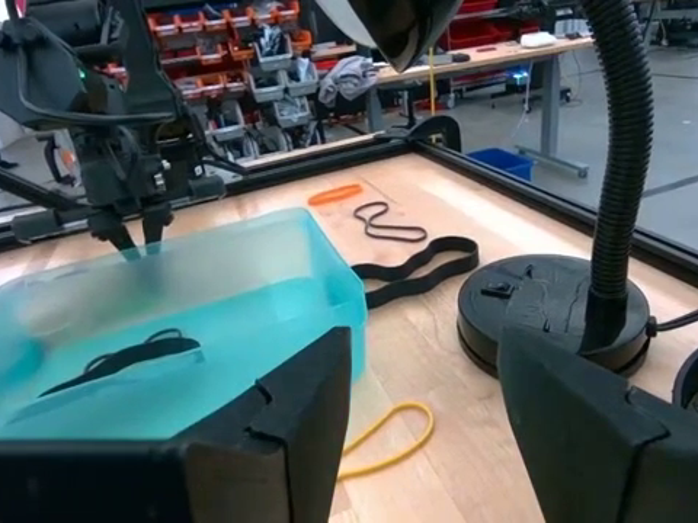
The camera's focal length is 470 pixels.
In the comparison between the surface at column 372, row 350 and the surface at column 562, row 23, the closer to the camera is the surface at column 372, row 350.
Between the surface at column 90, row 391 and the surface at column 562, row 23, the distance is 401.9 cm.
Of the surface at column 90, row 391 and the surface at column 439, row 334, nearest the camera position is the surface at column 90, row 391.
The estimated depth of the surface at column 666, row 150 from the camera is 299.6 cm.
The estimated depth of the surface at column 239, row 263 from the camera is 43.9 cm.
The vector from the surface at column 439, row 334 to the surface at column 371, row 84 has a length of 209.4 cm.
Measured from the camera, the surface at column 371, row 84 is 223.8 cm away.
